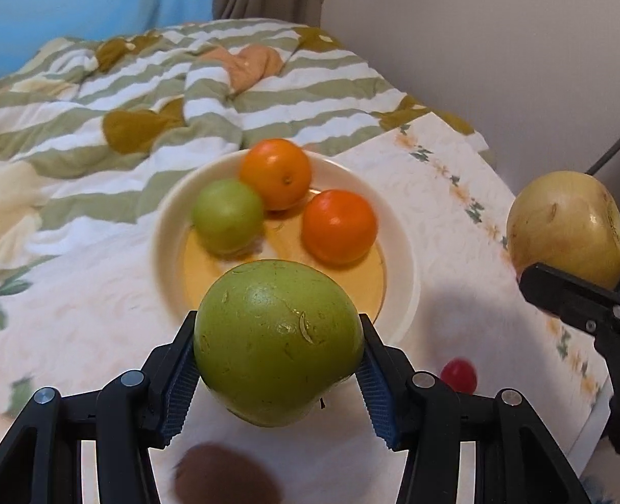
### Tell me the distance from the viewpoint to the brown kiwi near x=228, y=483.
Approximately 13.1 centimetres.

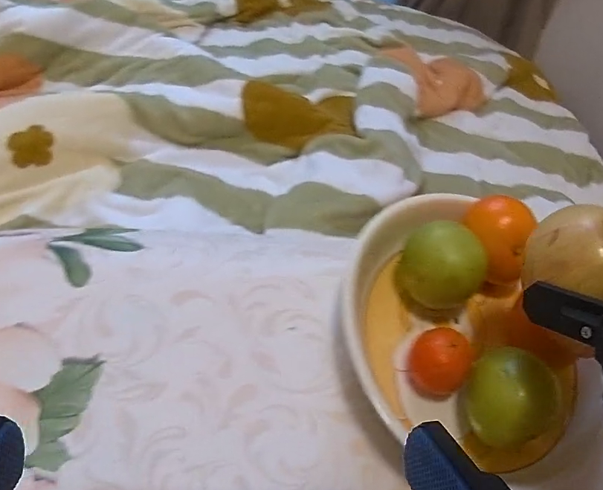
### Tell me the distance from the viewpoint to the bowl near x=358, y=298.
Approximately 25.3 centimetres.

